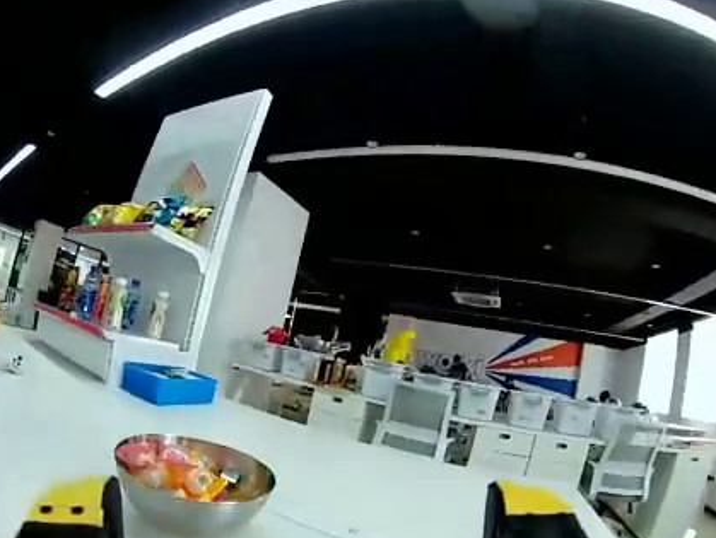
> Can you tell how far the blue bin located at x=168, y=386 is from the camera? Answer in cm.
87.7
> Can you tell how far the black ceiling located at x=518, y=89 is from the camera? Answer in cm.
210.5
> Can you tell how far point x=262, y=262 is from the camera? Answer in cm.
342.7
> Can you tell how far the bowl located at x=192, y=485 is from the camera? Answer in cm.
31.6
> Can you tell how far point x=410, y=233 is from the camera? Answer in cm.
452.7
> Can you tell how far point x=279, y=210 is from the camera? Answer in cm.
364.6
